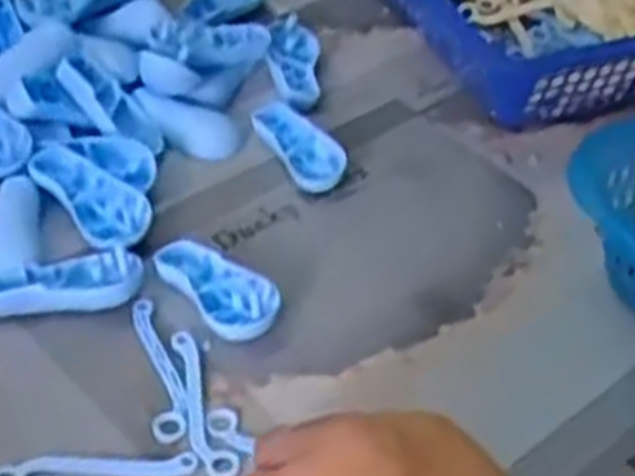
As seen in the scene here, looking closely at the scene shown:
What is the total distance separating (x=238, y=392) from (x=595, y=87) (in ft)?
0.913

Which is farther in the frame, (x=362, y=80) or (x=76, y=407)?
(x=362, y=80)

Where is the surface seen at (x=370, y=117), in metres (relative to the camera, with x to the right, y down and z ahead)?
(0.030, -0.068, 0.624)

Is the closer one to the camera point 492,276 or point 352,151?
point 492,276

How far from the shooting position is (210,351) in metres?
0.493

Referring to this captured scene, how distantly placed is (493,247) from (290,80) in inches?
6.49

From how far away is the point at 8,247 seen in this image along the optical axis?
524 millimetres

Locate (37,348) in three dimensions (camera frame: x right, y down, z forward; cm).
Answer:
(-12.2, 4.8, 49.4)

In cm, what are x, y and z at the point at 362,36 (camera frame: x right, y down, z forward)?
(2.8, -12.5, 68.7)

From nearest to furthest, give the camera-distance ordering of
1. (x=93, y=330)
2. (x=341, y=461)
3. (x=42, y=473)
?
(x=341, y=461) < (x=42, y=473) < (x=93, y=330)

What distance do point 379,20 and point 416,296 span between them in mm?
241

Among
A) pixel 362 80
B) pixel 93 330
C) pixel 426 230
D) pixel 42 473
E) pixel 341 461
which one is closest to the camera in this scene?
pixel 341 461

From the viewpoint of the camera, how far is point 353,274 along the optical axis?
0.532 metres

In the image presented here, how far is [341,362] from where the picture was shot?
0.491 metres

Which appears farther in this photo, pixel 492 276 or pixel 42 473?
pixel 492 276

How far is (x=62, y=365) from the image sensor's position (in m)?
0.487

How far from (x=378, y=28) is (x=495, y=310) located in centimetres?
24.9

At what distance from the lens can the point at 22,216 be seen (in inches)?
21.16

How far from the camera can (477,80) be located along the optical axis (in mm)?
626

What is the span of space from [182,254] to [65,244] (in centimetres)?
5.7

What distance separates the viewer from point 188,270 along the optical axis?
20.38 inches

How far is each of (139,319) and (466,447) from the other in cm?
19.9

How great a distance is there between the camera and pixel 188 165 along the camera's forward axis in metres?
0.594
